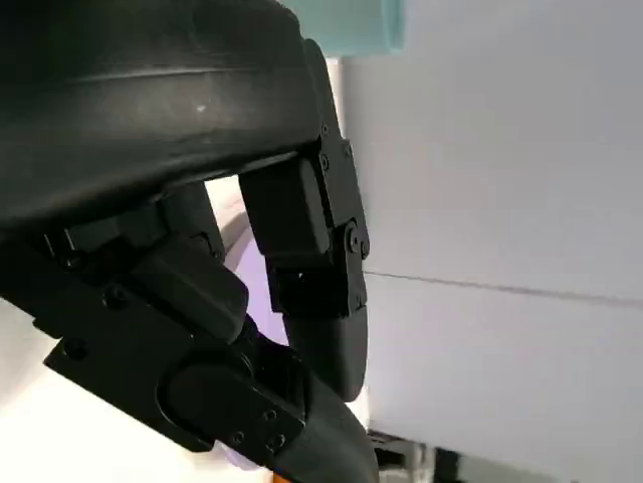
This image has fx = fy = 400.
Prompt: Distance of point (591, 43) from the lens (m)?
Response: 0.375 metres or so.

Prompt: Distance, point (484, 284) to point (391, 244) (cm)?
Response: My estimate is 13.1 centimetres.

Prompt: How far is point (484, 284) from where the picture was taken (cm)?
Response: The depth is 50.7 centimetres.

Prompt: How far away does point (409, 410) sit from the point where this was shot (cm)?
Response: About 63.8 centimetres.

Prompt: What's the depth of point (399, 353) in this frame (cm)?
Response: Roughly 60.6 centimetres.

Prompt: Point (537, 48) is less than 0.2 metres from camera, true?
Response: no

